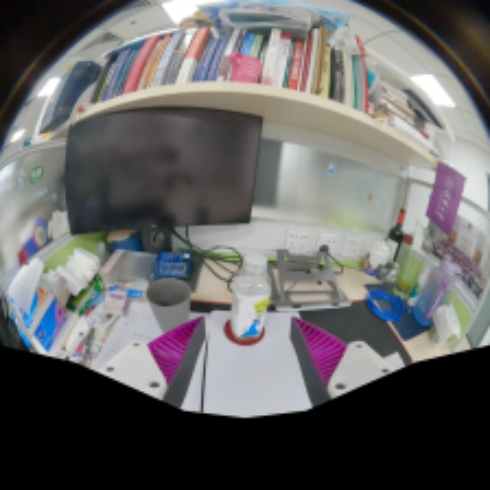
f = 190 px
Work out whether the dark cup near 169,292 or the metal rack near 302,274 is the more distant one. The metal rack
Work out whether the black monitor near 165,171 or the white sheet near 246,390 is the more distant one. The black monitor
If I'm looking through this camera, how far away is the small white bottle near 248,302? 30.9 centimetres
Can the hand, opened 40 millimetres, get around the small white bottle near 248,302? No
